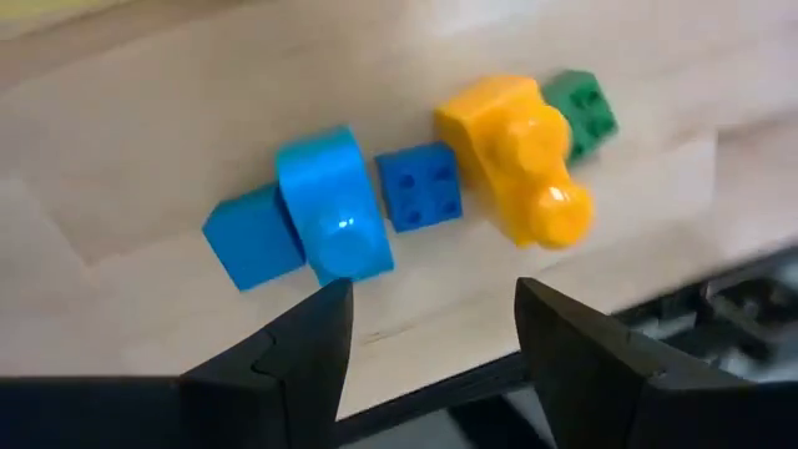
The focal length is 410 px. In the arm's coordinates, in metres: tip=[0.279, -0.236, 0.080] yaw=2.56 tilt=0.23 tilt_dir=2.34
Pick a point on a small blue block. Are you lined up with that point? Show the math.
Small blue block: at (417, 168)
Where the gripper would land: (388, 208)
Error right in the image: about 0.012 m
Error up in the image: about 0.018 m
Image right, in the arm's axes = (cos(yaw), sin(yaw)) = (cos(2.56), sin(2.56)) = (-0.836, 0.549)
Image up, in the arm's axes = (-sin(yaw), cos(yaw)) = (-0.549, -0.836)
Move = error right * image right + error up * image up = 0.012 * (-0.836, 0.549) + 0.018 * (-0.549, -0.836) = (-0.020, -0.008) m
Target = tip + move = (0.279, -0.236) + (-0.020, -0.008) = (0.259, -0.244) m
Length of the move = sqrt((-0.020)^2 + (-0.008)^2) = 0.022 m
Lined up (within 0.02 m)? 0.022 >= 0.02, so no
